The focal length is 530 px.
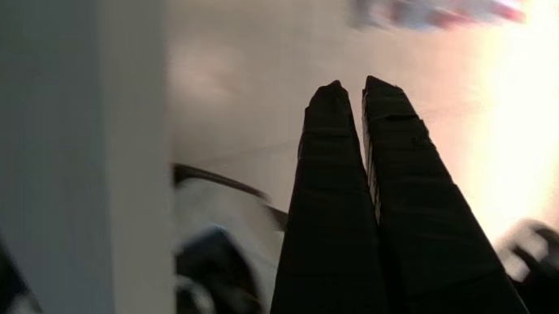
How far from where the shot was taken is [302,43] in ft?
3.809

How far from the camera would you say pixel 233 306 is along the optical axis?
944 mm

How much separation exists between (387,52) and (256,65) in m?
0.407

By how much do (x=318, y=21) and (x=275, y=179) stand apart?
0.374 m

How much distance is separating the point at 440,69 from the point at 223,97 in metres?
0.713

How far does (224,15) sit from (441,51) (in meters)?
0.713

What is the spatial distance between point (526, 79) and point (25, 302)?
1.669 m

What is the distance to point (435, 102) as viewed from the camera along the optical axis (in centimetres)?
151.2

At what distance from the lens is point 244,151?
1154mm

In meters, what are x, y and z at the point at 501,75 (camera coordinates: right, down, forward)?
(0.733, -0.268, 1.681)

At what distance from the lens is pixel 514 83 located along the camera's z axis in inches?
68.35

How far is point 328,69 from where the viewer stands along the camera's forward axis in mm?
1228

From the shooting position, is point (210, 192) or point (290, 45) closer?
point (210, 192)

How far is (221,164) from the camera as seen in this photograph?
1.126m

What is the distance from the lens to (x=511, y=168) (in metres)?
1.895

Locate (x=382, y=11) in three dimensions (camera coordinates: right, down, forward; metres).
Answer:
(0.241, -0.341, 1.207)

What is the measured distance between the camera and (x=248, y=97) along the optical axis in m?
1.117

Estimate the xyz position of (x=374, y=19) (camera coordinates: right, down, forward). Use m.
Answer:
(0.226, -0.331, 1.234)

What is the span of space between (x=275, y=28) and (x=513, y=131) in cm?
112.0
